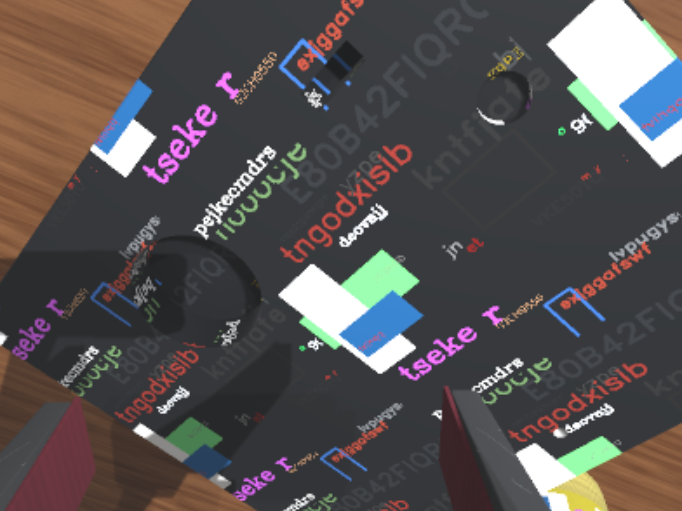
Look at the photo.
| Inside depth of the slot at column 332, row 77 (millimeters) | 12 |
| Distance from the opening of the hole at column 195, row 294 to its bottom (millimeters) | 16 |
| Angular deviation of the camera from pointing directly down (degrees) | 31 |
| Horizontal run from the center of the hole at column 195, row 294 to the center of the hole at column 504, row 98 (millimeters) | 106 |
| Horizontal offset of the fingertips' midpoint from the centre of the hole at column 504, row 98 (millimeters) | 57 |
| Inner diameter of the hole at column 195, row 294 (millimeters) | 43 |
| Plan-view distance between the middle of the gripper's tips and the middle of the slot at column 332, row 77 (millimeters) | 40 |
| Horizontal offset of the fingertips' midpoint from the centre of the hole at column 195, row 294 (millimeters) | 49 |
